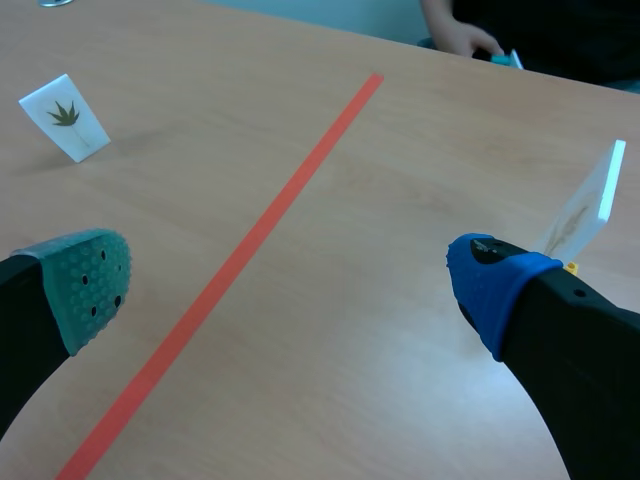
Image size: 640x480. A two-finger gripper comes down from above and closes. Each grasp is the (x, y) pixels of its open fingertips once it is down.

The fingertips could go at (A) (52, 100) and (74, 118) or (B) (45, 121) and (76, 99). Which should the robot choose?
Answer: A

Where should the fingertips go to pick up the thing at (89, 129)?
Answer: [[34, 131], [84, 92]]

